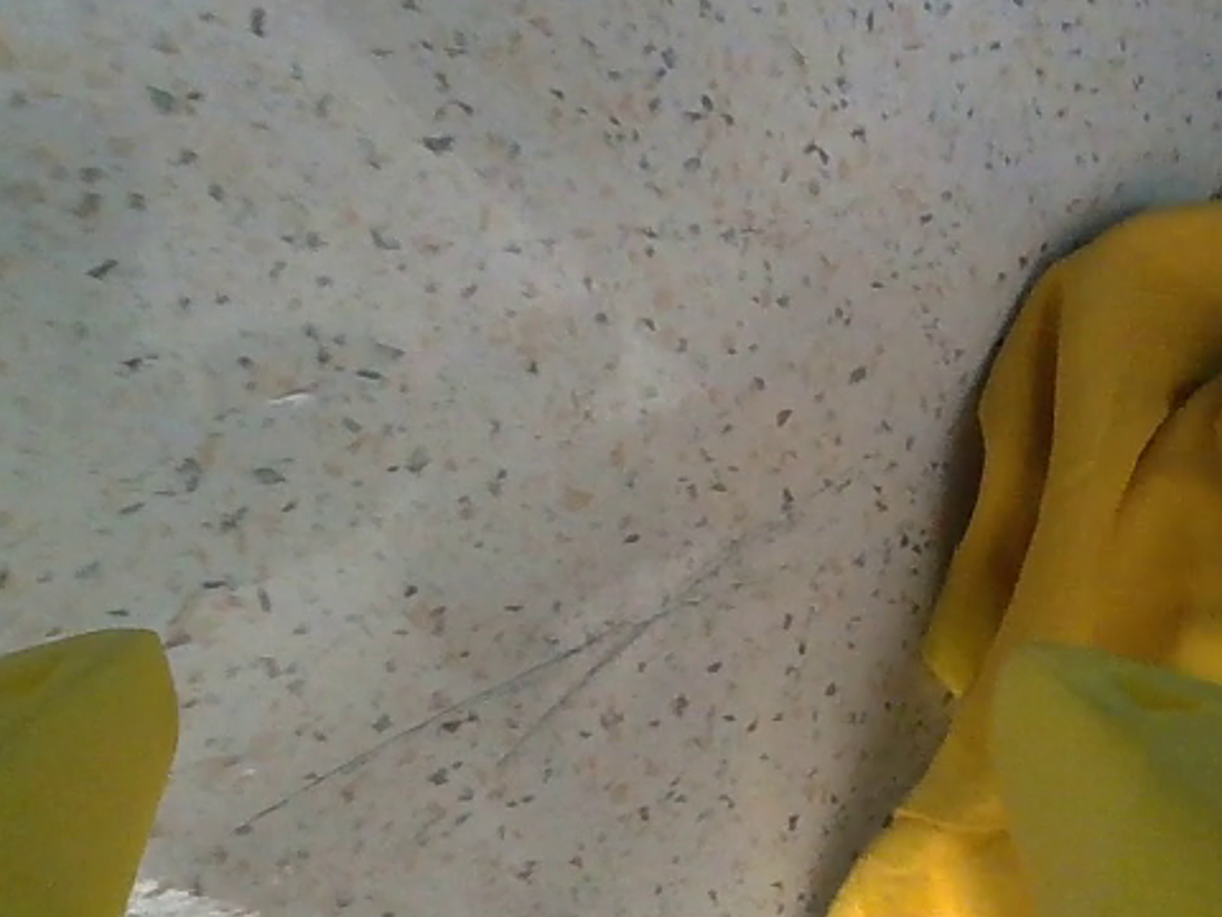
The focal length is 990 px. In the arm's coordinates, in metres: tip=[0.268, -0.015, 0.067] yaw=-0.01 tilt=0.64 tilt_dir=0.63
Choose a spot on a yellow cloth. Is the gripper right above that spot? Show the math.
Yellow cloth: pixel (1179, 508)
Spot straight below the gripper: (375, 529)
Offset right in the image ≈ 0.147 m
Offset up in the image ≈ -0.010 m (as if seen from straight overhead; perspective puts the point's pixel above the landing spot)
Image right, in the arm's axes = (cos(yaw), sin(yaw)) = (cos(-0.01), sin(-0.01)) = (1.000, -0.010)
Image up, in the arm's axes = (-sin(yaw), cos(yaw)) = (0.010, 1.000)
Move = offset right · image right + offset up · image up = 0.147 · (1.000, -0.010) + (-0.010) · (0.010, 1.000) = (0.147, -0.011) m
Target = tip + move = (0.268, -0.015) + (0.147, -0.011) = (0.415, -0.026) m
Distance to move = √(0.147² + (-0.011)²) = 0.147 m
Lined up (within 0.02 m)? 0.147 ≥ 0.02, so no
